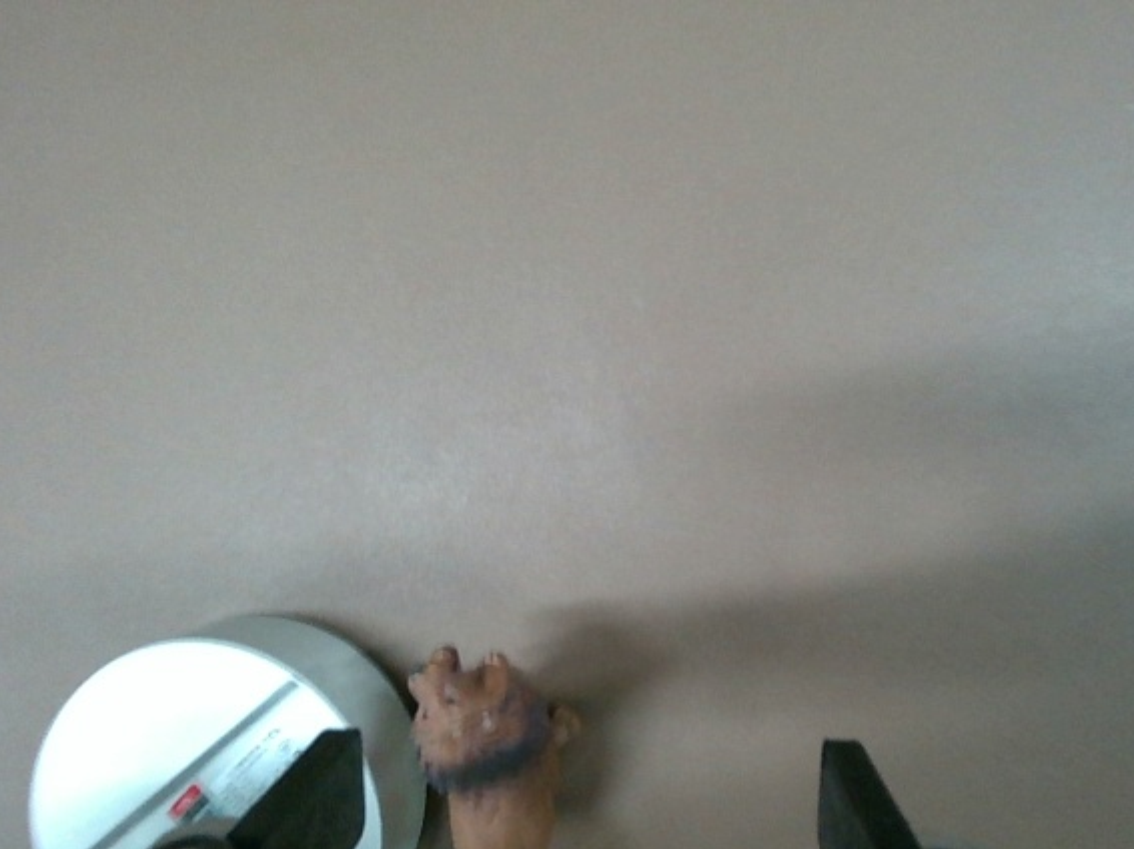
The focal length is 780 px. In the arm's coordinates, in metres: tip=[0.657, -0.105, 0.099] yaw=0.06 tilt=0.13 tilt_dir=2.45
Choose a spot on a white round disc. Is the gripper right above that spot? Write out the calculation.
White round disc: at (175, 751)
Going straight down, the gripper lands at: (639, 675)
Error right in the picture ≈ -0.147 m
Error up in the picture ≈ -0.019 m
Picture right, in the arm's axes = (cos(yaw), sin(yaw)) = (cos(0.06), sin(0.06)) = (0.998, 0.060)
Picture up, in the arm's axes = (-sin(yaw), cos(yaw)) = (-0.060, 0.998)
Move = error right × picture right + error up × picture up = -0.147 × (0.998, 0.060) + (-0.019) × (-0.060, 0.998) = (-0.146, -0.028) m
Goal = tip + move = (0.657, -0.105) + (-0.146, -0.028) = (0.511, -0.133) m
Distance to move = √((-0.146)² + (-0.028)²) = 0.149 m
Lined up (within 0.02 m)? 0.149 ≥ 0.02, so no
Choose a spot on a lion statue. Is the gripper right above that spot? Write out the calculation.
Lion statue: at (495, 801)
Going straight down, the gripper lands at: (639, 675)
Error right in the picture ≈ -0.032 m
Error up in the picture ≈ -0.020 m
Picture right, in the arm's axes = (cos(yaw), sin(yaw)) = (cos(0.06), sin(0.06)) = (0.998, 0.060)
Picture up, in the arm's axes = (-sin(yaw), cos(yaw)) = (-0.060, 0.998)
Move = error right × picture right + error up × picture up = -0.032 × (0.998, 0.060) + (-0.020) × (-0.060, 0.998) = (-0.031, -0.022) m
Goal = tip + move = (0.657, -0.105) + (-0.031, -0.022) = (0.626, -0.127) m
Distance to move = √((-0.031)² + (-0.022)²) = 0.038 m
Lined up (within 0.02 m)? 0.038 ≥ 0.02, so no
